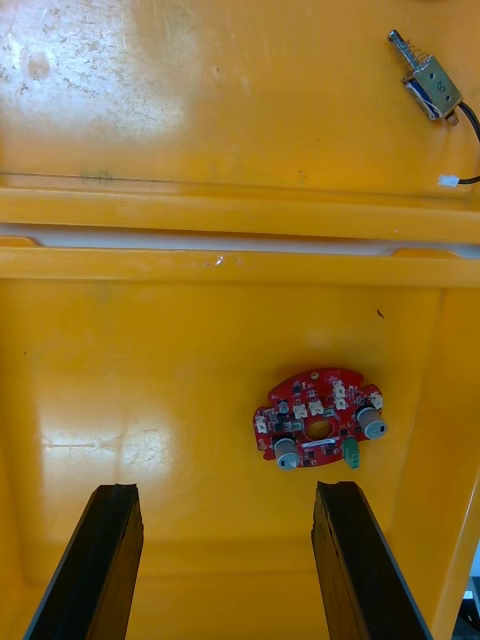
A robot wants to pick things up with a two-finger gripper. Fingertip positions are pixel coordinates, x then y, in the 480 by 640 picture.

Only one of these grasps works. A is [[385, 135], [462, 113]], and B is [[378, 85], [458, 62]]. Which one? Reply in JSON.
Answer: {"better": "B", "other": "slips"}

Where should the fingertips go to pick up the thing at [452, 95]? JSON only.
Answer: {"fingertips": [[389, 100], [441, 49]]}

